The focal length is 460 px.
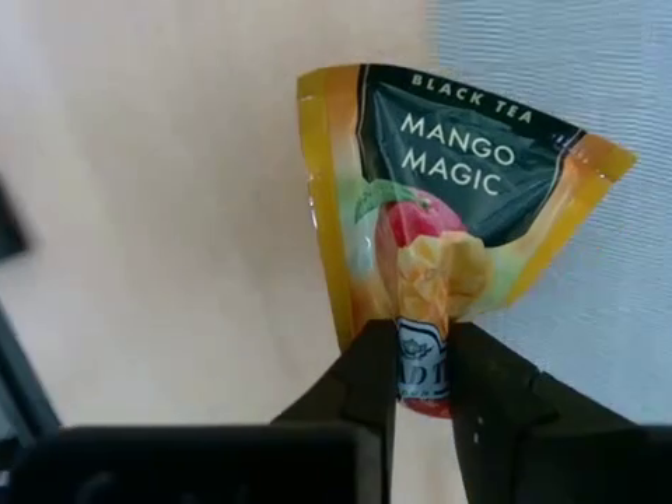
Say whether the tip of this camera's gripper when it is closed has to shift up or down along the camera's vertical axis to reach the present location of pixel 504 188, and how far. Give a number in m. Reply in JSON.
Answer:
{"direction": "up", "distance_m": 0.032}

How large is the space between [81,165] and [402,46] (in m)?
0.096

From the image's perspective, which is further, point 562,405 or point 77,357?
point 77,357

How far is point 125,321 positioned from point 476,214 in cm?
11.8

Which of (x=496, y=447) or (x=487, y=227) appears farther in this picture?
(x=487, y=227)

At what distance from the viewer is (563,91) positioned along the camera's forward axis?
107mm

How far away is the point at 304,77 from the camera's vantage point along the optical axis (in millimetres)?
98

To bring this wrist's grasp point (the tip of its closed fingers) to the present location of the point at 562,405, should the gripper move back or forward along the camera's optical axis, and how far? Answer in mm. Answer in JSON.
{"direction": "back", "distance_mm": 47}

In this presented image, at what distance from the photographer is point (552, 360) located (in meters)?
0.133

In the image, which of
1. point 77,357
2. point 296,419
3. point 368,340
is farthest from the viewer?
point 77,357

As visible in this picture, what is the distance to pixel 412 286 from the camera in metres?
0.097

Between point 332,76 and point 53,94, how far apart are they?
84mm

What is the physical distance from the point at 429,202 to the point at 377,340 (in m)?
0.031

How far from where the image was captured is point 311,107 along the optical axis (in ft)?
0.321

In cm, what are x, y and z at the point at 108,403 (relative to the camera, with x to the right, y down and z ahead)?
(-8.0, 5.4, 16.7)

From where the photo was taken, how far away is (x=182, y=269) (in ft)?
0.469

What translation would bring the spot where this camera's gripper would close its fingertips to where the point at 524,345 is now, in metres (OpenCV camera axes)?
(0.037, 0.009, 0.025)

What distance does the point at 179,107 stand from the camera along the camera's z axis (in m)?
0.126

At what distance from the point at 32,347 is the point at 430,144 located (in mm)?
151

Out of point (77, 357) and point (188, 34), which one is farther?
point (77, 357)

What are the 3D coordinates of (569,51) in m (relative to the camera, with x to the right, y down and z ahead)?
(0.056, -0.048, 0.104)

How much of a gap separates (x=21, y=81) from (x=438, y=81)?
0.372ft

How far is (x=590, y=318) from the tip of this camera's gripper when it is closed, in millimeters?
57

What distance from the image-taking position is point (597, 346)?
12.9cm

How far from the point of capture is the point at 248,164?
0.422 feet

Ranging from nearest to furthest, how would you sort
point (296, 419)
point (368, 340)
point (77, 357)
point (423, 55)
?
point (296, 419) → point (368, 340) → point (423, 55) → point (77, 357)

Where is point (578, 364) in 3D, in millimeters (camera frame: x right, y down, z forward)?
(74, 34, 132)
